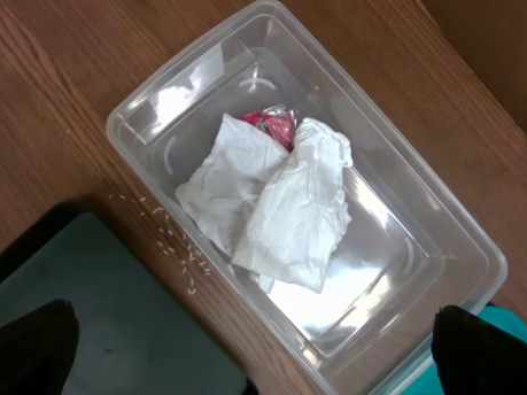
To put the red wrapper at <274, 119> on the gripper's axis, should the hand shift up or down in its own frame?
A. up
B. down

B. down

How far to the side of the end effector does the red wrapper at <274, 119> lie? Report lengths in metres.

Right by 0.017 m

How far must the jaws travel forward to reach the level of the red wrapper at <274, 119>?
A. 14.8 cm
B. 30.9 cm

B. 30.9 cm

